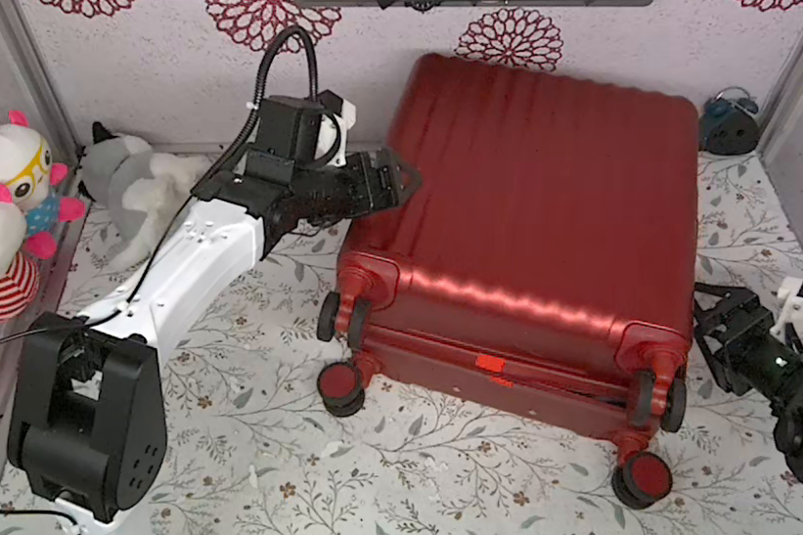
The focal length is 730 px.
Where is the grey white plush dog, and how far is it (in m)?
(121, 173), 1.076 m
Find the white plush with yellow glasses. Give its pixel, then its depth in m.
(11, 163), 0.952 m
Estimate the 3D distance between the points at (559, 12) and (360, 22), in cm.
30.3
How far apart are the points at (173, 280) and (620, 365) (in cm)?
48.9
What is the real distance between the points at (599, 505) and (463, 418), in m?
0.189
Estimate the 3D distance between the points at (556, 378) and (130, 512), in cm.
48.2
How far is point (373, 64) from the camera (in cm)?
115.8
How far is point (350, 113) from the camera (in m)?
0.843
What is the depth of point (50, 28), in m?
1.095
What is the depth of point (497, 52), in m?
1.150
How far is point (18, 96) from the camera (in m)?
1.130
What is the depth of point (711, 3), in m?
1.080
